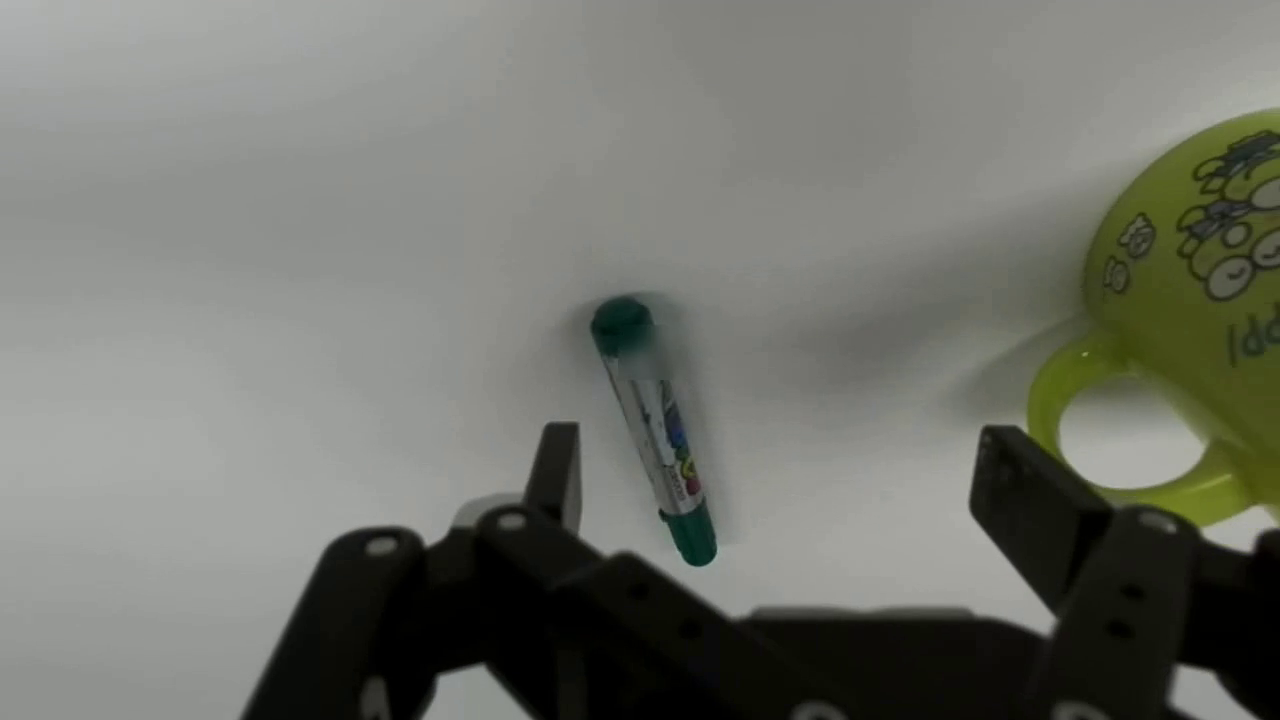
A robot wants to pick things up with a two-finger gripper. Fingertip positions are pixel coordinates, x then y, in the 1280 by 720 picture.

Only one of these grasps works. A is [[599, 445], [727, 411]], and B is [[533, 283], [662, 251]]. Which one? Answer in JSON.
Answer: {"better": "A", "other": "misses"}

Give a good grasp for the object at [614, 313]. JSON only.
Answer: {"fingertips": [[613, 448], [718, 427]]}

